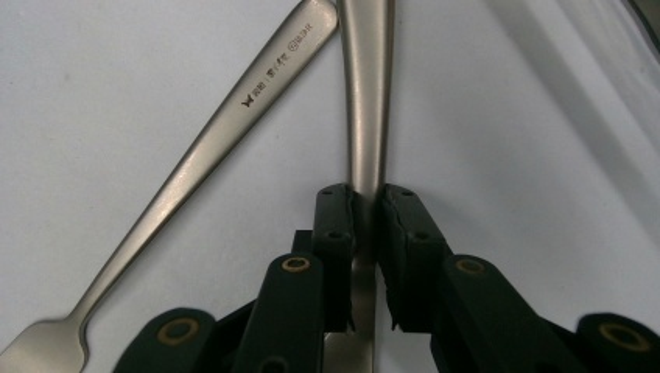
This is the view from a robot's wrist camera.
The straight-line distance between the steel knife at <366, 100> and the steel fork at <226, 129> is 4.4 cm.
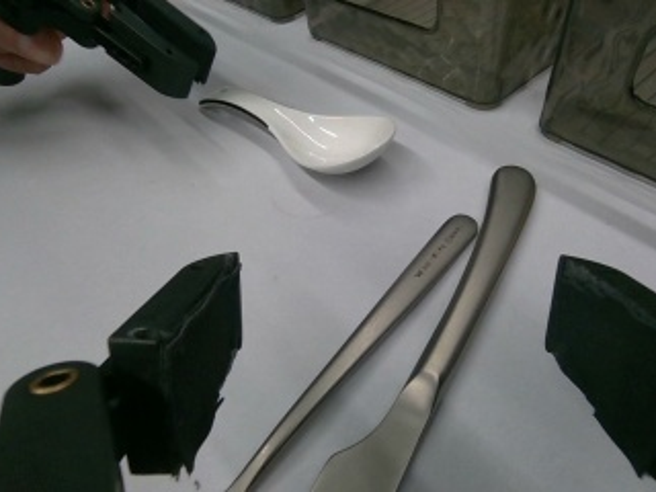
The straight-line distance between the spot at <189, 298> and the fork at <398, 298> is 9.7 cm.
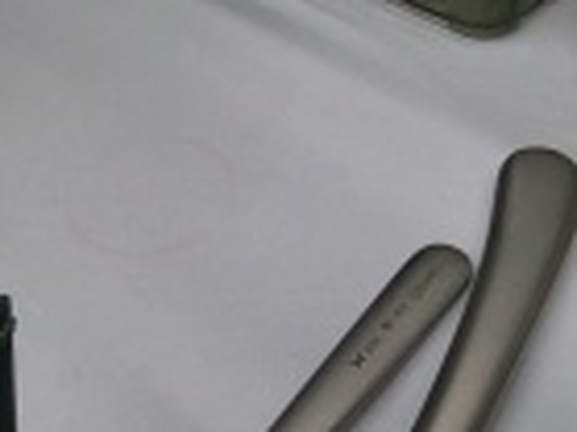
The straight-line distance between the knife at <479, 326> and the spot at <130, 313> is 7.1 cm.
